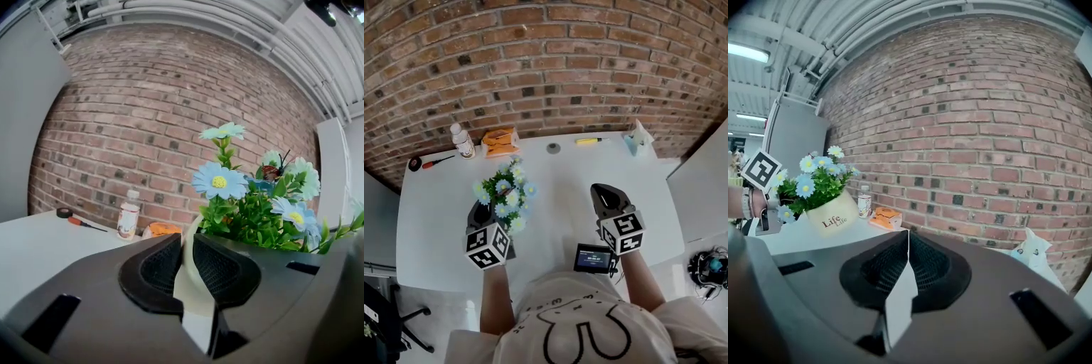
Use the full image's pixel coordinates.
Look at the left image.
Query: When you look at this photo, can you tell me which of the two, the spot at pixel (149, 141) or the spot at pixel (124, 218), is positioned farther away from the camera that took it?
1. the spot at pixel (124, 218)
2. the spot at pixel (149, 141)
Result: 2
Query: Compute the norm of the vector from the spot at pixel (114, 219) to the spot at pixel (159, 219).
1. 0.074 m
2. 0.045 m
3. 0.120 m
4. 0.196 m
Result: 4
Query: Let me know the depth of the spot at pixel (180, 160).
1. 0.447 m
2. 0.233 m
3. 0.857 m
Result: 1
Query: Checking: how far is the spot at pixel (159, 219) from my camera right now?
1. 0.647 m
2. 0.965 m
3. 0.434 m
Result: 3
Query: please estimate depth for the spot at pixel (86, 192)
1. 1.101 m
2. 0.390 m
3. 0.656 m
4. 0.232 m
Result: 2
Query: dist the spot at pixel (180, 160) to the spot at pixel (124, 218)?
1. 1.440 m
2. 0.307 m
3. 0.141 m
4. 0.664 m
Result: 2
